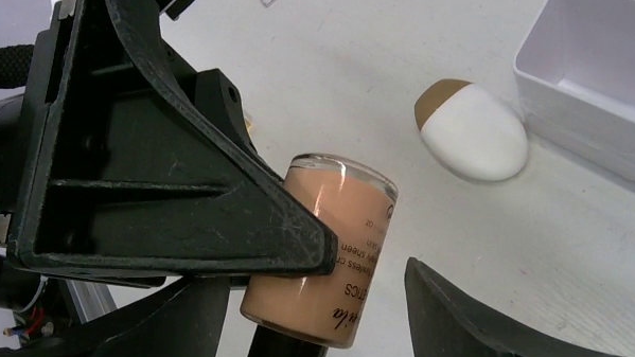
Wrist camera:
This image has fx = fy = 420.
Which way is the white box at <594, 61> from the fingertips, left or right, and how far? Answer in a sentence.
The lateral move that lines the hand up with the white box at <594, 61> is 17.3 cm to the right.
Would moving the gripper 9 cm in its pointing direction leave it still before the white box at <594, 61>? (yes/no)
Yes
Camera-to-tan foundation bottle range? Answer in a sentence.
The tan foundation bottle is at a depth of 11.1 cm.
